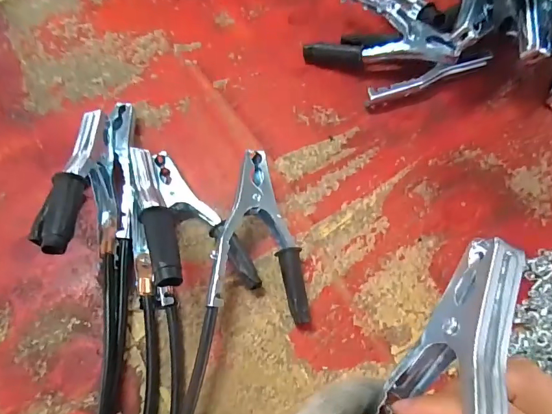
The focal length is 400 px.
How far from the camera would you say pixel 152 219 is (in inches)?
10.99

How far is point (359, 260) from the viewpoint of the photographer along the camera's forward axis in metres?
0.343

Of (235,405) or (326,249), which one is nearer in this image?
(235,405)

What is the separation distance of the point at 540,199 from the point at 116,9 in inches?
19.13

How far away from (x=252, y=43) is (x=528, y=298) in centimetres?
36.6

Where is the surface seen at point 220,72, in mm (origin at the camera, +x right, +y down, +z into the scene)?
(-60, -140, 434)

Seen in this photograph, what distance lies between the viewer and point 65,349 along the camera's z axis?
30.3 cm

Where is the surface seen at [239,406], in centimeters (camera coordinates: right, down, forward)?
(-2.8, 15.1, 28.7)

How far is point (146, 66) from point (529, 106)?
1.295 feet

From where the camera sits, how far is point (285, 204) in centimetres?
36.4

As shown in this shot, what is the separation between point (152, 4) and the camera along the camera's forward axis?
0.475 metres

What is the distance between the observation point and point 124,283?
318 millimetres

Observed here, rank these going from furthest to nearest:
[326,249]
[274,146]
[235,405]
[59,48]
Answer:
[59,48] > [274,146] > [326,249] > [235,405]

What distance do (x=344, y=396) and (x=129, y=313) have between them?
0.643 ft

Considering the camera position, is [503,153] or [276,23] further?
[276,23]

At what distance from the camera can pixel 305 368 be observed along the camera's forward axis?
30.1cm

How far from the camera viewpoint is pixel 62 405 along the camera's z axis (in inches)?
11.23

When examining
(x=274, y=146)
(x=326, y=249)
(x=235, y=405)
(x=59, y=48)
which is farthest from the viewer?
(x=59, y=48)

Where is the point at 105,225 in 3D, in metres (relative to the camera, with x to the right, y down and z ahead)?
(-0.149, 0.017, 0.341)

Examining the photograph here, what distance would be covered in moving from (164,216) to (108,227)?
8.8 centimetres

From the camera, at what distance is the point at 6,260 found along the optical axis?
334 millimetres

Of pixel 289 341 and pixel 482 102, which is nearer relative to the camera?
pixel 289 341

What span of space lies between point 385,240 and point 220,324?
0.524ft
